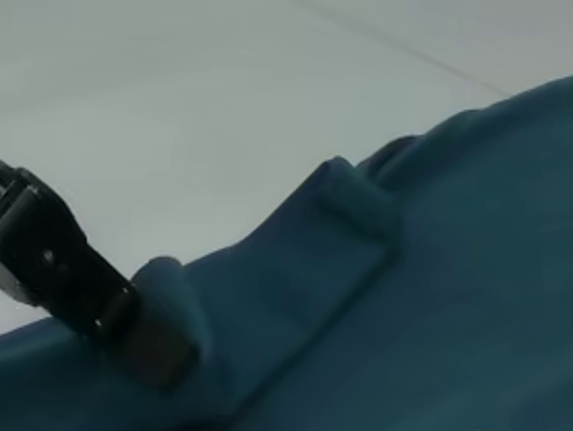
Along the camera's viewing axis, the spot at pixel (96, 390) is 0.449m out.
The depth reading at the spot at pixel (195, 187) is 0.578m.
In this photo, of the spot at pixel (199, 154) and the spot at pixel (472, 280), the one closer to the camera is the spot at pixel (472, 280).
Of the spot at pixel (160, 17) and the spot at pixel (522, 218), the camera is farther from the spot at pixel (160, 17).
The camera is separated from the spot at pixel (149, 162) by 0.603m.
